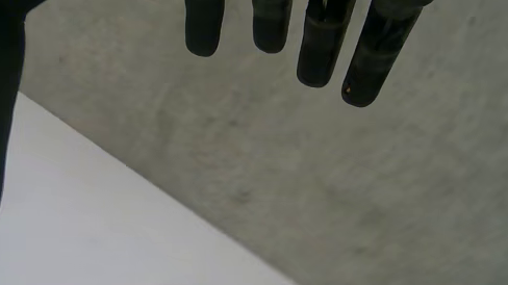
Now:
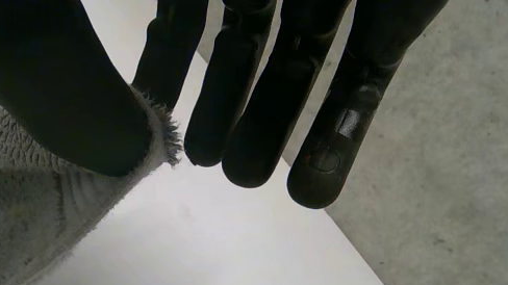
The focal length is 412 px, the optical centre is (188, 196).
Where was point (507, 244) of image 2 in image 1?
[415, 236]
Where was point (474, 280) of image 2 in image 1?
[401, 276]
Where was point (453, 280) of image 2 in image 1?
[384, 282]
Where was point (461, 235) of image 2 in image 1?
[376, 239]
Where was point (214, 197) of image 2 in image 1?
[134, 283]
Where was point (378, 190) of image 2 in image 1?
[292, 220]
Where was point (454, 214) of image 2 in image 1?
[363, 222]
